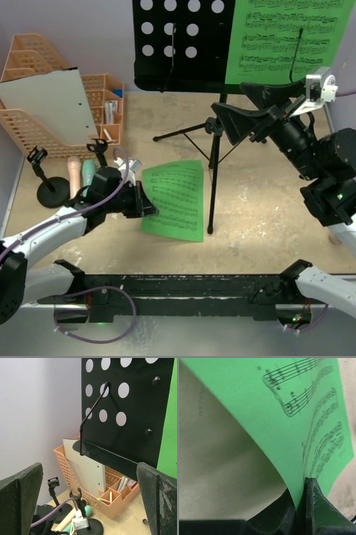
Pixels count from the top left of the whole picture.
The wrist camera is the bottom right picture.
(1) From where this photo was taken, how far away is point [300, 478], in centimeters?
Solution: approx. 12.8 centimeters
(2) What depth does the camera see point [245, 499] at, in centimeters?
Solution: approx. 21.1 centimeters
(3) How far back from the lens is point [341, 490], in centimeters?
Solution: approx. 28.3 centimeters
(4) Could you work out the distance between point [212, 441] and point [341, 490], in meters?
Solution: approx. 0.187 meters
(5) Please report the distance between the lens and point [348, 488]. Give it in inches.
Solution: approx. 11.4 inches
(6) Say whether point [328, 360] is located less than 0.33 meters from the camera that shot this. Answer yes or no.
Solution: yes
